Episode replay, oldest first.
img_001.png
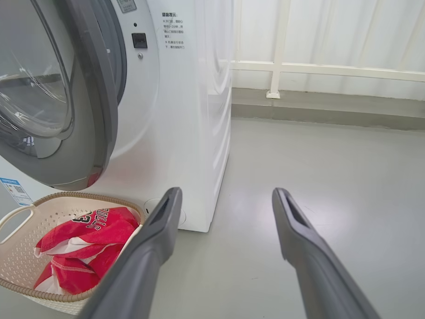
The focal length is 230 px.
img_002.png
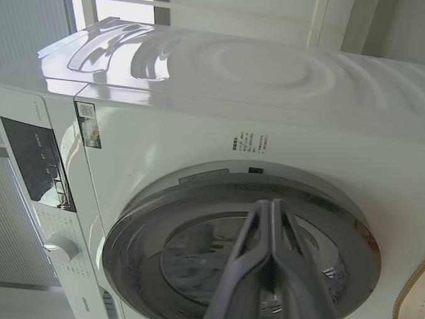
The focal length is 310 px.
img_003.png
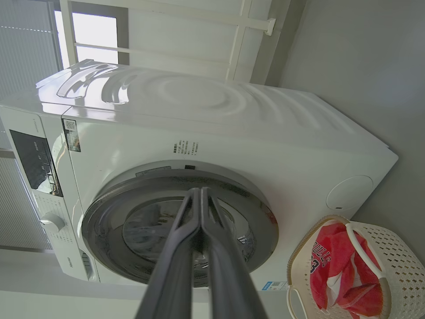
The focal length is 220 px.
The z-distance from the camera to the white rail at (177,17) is 126.2 centimetres.
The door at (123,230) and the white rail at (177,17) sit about 121.2 centimetres from each other.
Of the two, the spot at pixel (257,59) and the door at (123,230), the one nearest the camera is the door at (123,230).
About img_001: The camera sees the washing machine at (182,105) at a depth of 43.8 centimetres.
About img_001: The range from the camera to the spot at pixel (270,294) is 52.1 centimetres.
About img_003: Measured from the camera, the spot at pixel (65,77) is 60.9 centimetres away.
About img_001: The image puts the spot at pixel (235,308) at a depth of 49.6 centimetres.
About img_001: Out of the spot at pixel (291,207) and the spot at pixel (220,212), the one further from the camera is the spot at pixel (220,212).
